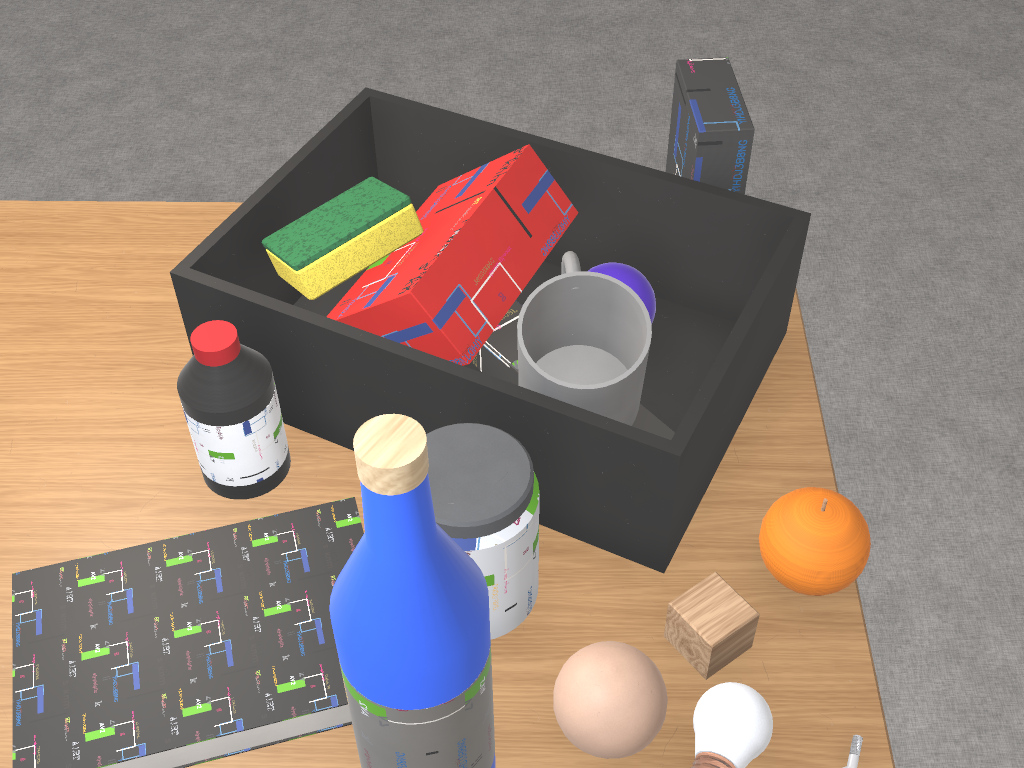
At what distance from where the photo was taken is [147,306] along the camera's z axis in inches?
39.69

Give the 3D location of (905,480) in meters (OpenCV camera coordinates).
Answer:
(0.560, 0.137, 1.745)

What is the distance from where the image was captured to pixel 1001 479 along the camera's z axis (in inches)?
68.70

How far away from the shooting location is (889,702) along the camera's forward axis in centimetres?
150.2

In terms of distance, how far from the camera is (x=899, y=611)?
5.227 ft

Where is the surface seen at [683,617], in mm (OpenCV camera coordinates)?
(105, 143, 750)

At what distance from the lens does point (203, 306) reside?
2.831 feet

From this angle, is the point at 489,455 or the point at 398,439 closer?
the point at 398,439

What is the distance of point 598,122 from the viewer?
7.781 ft

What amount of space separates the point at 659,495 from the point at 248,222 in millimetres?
370

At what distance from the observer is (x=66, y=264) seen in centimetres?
104.6

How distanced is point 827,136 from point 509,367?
5.300 feet

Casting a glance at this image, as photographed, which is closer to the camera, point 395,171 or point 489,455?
point 489,455

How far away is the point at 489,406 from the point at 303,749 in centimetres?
23.8

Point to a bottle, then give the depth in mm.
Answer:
(233, 414), 805 mm

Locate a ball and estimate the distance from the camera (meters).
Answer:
[610, 700], 0.685 meters

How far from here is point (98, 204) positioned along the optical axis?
3.621ft

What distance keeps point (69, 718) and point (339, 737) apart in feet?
0.519
